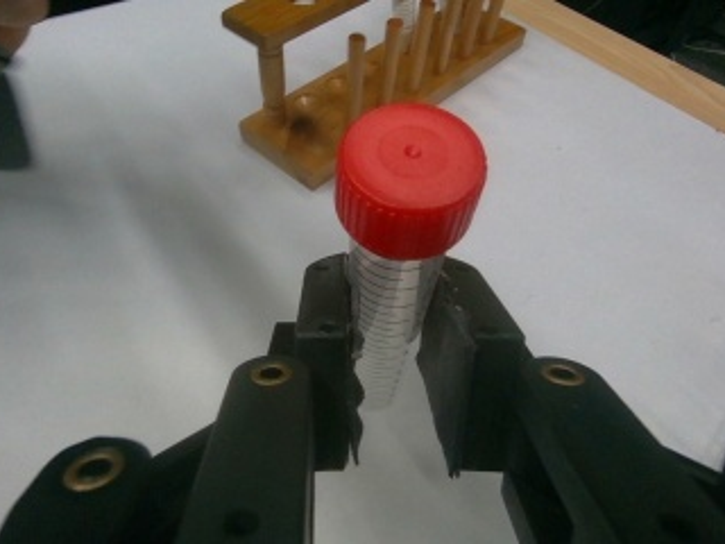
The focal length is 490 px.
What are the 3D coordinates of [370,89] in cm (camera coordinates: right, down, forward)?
(0.5, -11.9, 32.2)

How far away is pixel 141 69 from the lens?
1.188ft

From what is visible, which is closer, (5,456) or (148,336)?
(5,456)

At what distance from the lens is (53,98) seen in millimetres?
335

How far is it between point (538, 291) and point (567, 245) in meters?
0.04

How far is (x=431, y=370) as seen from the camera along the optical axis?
0.09 meters

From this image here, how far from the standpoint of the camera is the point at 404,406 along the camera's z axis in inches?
8.54

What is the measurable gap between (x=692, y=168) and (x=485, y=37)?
167 mm

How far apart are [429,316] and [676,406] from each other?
190 millimetres

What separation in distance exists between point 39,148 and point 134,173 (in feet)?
0.23

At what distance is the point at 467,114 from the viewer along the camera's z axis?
1.141ft

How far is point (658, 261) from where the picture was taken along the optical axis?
10.84 inches

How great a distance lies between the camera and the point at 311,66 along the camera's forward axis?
0.38 metres

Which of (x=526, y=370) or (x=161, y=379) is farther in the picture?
(x=161, y=379)

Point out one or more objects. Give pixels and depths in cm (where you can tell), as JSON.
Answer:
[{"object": "red cap", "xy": [411, 180], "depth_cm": 5.6}, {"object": "wooden peg rack", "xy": [370, 78]}]

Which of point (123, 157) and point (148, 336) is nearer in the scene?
point (148, 336)

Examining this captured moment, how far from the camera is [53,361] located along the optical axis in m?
0.22

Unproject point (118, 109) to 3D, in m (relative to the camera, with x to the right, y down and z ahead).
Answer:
(-0.169, -0.112, 0.332)
